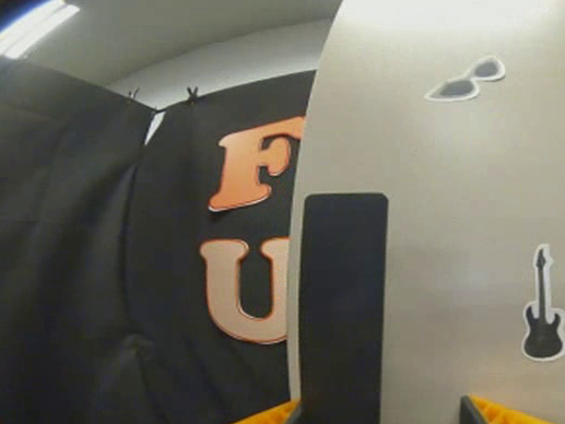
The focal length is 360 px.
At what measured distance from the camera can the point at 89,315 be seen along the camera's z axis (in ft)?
3.482

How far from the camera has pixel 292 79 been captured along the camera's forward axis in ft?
3.637

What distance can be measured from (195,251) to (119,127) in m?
0.673

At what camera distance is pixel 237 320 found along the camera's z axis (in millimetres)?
890

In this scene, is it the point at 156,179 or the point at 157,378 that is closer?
the point at 157,378

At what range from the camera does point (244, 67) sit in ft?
5.207

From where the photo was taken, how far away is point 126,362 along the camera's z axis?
3.087 ft

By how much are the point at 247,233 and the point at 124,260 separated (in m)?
0.521

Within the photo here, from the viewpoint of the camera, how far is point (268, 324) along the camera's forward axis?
0.858 meters

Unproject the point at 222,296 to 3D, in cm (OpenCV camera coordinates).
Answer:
(-17.4, 25.4, 93.1)

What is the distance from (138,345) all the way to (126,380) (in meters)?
0.148

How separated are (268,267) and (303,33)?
1470 millimetres

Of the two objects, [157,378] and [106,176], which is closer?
[157,378]

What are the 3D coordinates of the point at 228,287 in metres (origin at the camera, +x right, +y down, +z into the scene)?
(-0.153, 0.227, 0.931)

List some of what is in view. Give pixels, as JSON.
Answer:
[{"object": "door", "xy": [557, 305]}]

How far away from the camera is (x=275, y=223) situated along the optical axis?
2.966 feet

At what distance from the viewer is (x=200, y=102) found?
4.237 feet
